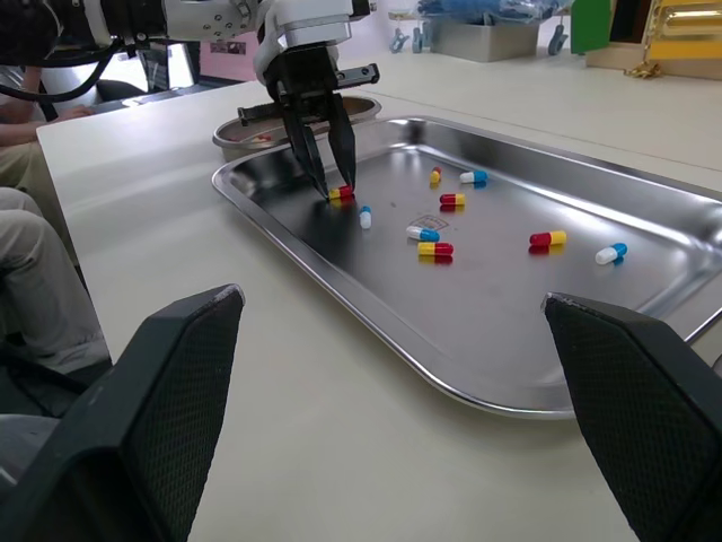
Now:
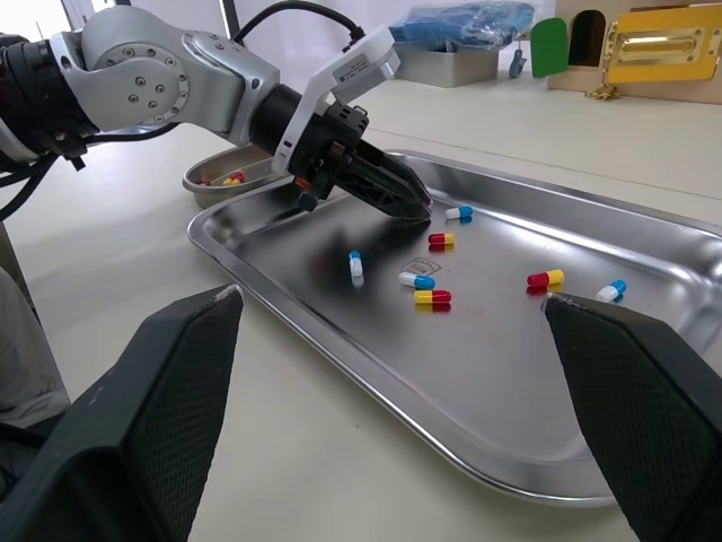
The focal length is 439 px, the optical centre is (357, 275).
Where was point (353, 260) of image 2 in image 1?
[364, 213]
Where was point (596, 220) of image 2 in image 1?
[607, 188]
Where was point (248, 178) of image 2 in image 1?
[275, 138]
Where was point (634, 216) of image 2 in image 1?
[645, 183]
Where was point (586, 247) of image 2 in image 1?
[593, 213]
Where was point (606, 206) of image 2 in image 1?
[618, 173]
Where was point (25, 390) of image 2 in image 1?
[65, 338]
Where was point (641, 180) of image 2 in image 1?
[664, 154]
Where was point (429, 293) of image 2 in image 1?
[432, 245]
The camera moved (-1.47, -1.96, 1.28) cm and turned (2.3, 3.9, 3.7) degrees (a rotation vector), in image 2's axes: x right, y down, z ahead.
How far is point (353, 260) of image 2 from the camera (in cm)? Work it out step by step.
Match in image 1: (364, 213)
Lens distortion: small
With the camera's turn undone = (364, 213) rotated by (-2.3, -3.9, -3.7) degrees = (331, 231)
Parallax in y = 231 - 260 = -29 px
Pixels from centre = 231 - 275 = -44 px
Depth = (focal length · move down - pixels from centre · move ahead) / parallax = (439 · (-1.96) - (-44) · 1.28) / (-29) = (-860.44 - (-56.32)) / (-29) = -804.12 / (-29) = 27.7 cm
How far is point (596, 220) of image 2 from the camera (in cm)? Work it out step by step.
Match in image 1: (607, 188)
Lens distortion: small
With the camera's turn undone = (607, 188) rotated by (-2.3, -3.9, -3.7) degrees = (562, 195)
Parallax in x = 562 - 596 = -34 px
Pixels from centre = 562 - 357 = 205 px
Depth = (focal length · move right - pixels from centre · move ahead) / parallax = (439 · (-1.47) - 205 · 1.28) / (-34) = (-645.33 - 262.4) / (-34) = -907.73 / (-34) = 26.7 cm
